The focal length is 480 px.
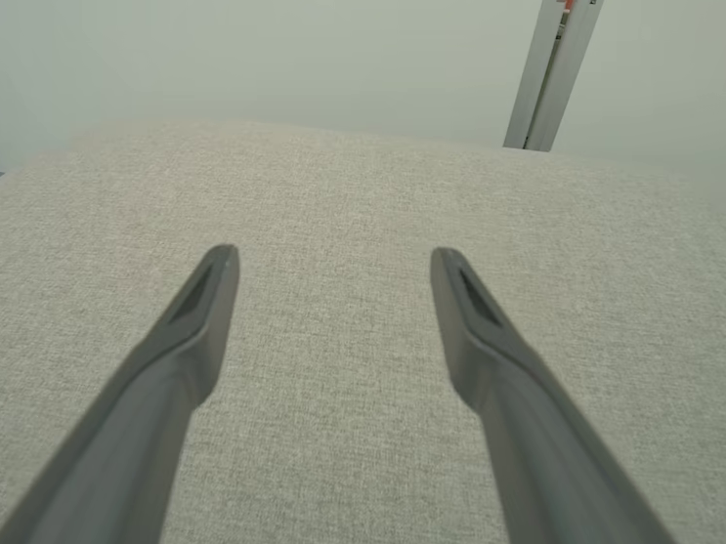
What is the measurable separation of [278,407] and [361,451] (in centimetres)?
4.1

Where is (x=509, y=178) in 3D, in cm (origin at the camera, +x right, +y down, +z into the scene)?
(12.1, -7.9, 39.9)

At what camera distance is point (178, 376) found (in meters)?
0.075

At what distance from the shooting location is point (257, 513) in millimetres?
185

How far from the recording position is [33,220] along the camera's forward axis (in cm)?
30.7

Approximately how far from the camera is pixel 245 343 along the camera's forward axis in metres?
0.239

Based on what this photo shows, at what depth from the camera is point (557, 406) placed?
0.235 ft

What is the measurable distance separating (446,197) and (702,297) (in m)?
0.168

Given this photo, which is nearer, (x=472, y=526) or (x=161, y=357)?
(x=161, y=357)

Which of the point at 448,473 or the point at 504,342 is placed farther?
the point at 448,473

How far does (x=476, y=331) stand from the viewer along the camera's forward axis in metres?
0.083

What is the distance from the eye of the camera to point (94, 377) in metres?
0.216

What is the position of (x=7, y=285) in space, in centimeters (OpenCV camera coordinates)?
(-20.7, 0.9, 25.5)

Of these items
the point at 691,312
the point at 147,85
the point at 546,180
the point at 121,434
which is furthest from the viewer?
the point at 147,85

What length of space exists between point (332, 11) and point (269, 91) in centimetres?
16.2

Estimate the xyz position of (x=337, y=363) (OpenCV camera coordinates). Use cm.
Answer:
(-1.3, 4.4, 23.5)

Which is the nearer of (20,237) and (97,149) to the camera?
(20,237)

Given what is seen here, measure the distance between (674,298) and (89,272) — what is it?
34.5 cm

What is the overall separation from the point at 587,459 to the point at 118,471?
6.1 cm

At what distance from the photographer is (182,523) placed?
179mm

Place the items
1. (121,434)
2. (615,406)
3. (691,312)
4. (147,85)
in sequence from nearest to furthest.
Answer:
(121,434) → (615,406) → (691,312) → (147,85)

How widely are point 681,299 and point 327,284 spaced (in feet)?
0.679

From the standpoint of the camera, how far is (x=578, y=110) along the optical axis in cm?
73.5
